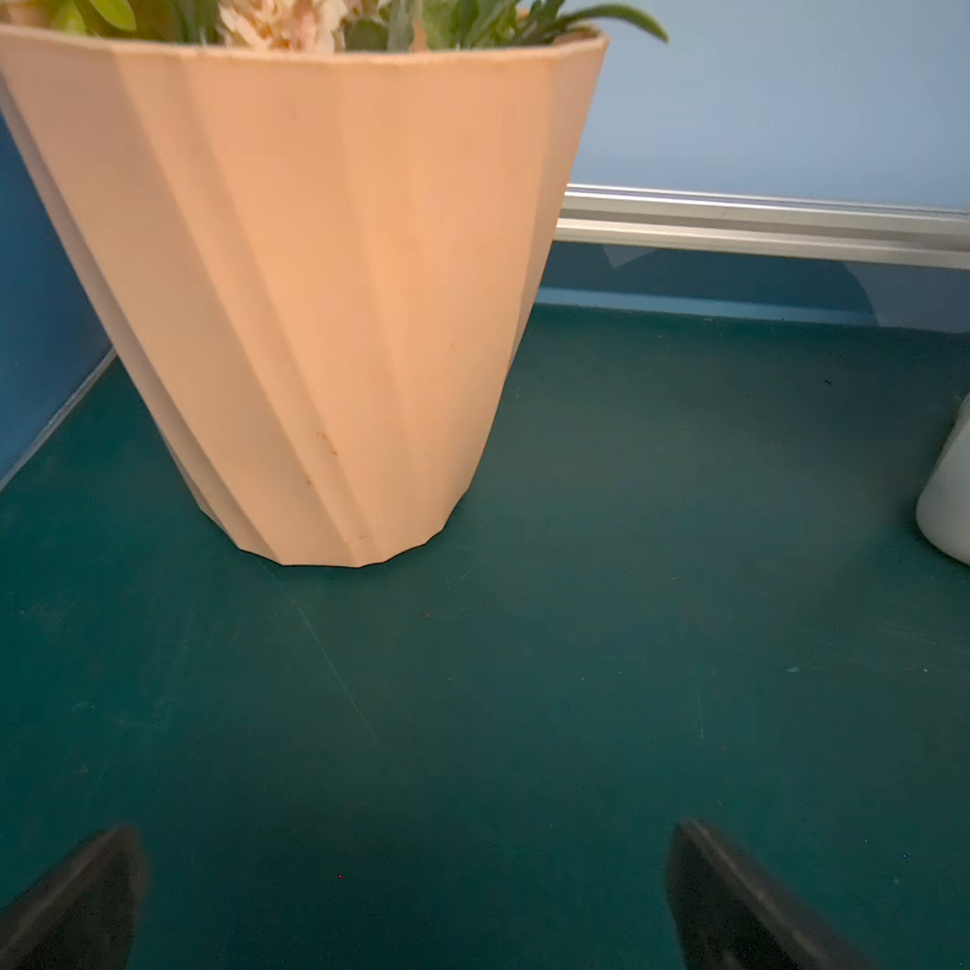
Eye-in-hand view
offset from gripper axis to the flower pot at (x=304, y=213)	left: 2.4 centimetres, up: 9.1 centimetres
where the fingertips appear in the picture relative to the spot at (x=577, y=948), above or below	above
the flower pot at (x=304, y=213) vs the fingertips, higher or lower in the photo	higher
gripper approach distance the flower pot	7.8 centimetres
